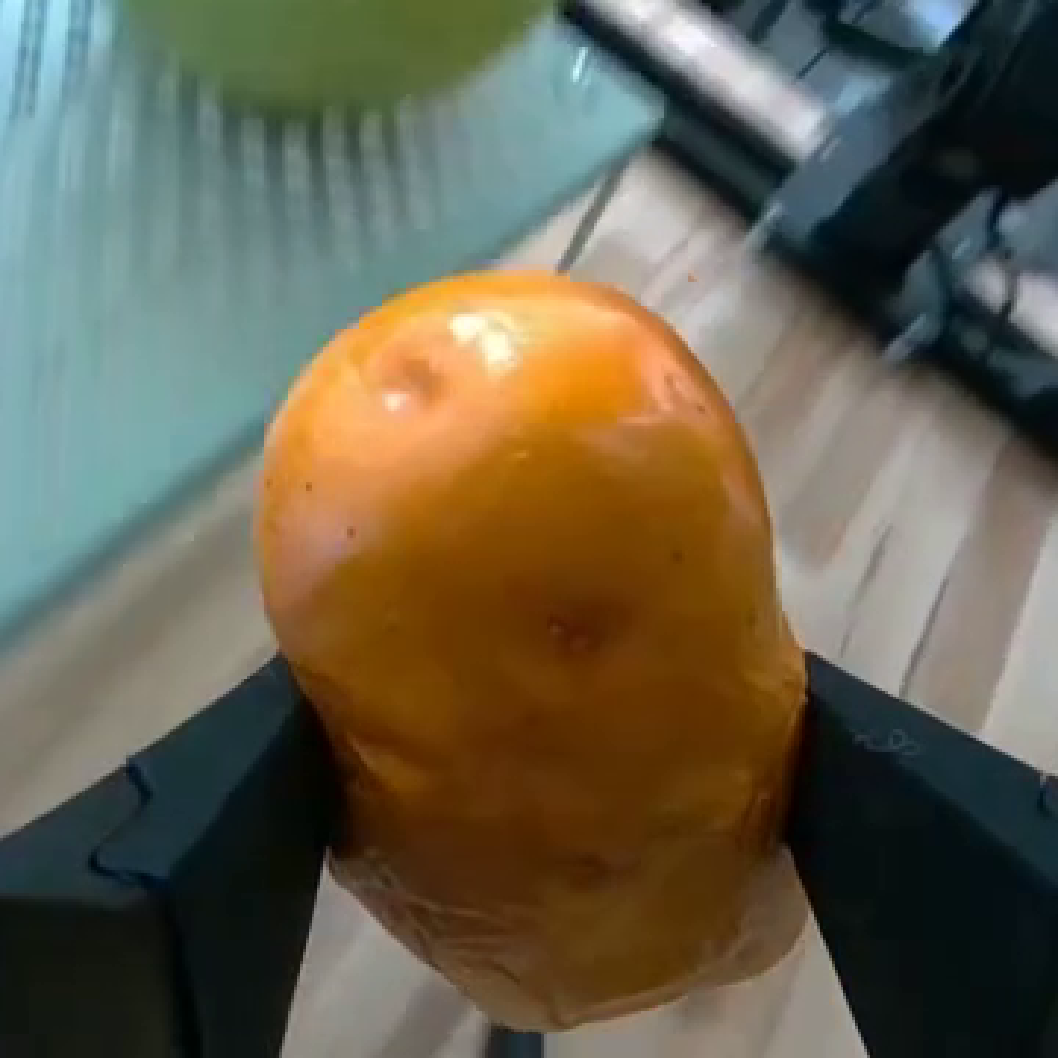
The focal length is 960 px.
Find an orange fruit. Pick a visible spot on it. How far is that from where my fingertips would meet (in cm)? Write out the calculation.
Where the fingertips would meet: at (548, 703), depth ≈ 11.0 cm
Orange fruit: at (533, 630), depth ≈ 8.0 cm
Forward = object depth − fingertip depth = 8.0 − 11.0 = -3.0 cm
Right of the fingertips ≈ -0.4 cm
Down from the fingertips ≈ -1.1 cm
Distance = √(forward² + right² + down²) = √((-3.0)² + (-0.4)² + (-1.1)²) = 3.2 cm
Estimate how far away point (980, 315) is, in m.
0.59
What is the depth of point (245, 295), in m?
0.23
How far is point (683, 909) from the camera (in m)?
0.10
